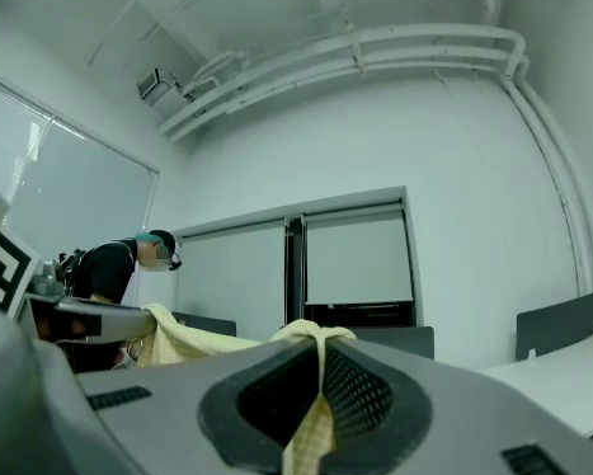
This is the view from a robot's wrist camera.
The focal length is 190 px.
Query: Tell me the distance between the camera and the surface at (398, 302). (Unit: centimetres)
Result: In this image, the depth of the surface at (398, 302) is roughly 102.7 centimeters.
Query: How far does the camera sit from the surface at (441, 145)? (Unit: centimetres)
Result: The camera is separated from the surface at (441, 145) by 93.1 centimeters.
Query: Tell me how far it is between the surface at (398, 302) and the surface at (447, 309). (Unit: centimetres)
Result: A straight line from the surface at (398, 302) to the surface at (447, 309) would be 32.3 centimeters long.
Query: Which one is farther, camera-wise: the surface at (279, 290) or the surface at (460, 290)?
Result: In this photo, of the surface at (279, 290) and the surface at (460, 290), the more distant one is the surface at (279, 290).
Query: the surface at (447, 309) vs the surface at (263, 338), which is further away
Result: Between the surface at (447, 309) and the surface at (263, 338), the more distant from the lens is the surface at (263, 338).
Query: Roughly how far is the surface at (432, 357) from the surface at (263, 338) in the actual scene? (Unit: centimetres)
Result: The actual distance between the surface at (432, 357) and the surface at (263, 338) is close to 106.7 centimeters.
